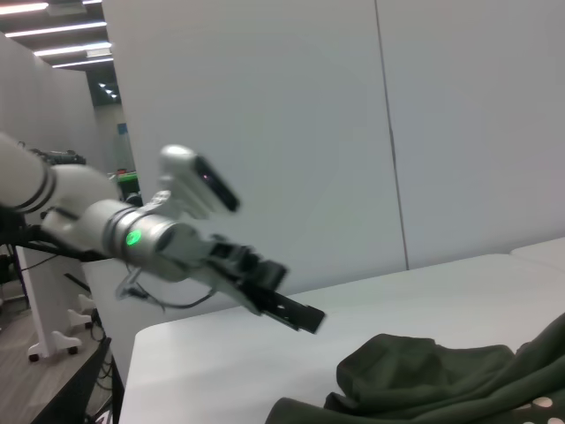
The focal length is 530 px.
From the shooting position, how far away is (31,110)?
3.632 m

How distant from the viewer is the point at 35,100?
3746 mm

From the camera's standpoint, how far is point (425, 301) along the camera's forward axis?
732 mm

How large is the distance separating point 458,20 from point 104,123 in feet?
15.153

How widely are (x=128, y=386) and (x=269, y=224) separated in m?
0.348

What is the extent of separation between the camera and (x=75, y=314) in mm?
3736

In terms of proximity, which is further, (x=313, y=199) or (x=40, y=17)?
(x=40, y=17)

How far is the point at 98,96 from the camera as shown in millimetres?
4985

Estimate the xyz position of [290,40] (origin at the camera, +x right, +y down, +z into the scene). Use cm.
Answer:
(0.3, -27.0, 82.9)

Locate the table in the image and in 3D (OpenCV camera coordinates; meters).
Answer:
[220, 362], at (-0.080, 0.176, 0.638)

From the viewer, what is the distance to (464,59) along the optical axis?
2.921 feet

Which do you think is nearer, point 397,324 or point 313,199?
point 397,324

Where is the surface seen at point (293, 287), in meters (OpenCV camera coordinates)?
(0.009, 0.121, 0.884)

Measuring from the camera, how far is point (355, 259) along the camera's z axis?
0.903 m

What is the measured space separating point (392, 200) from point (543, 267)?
24.8 centimetres

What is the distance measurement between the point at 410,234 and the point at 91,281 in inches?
47.37

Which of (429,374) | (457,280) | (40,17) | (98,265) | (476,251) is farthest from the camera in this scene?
(40,17)

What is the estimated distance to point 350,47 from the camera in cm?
84.9
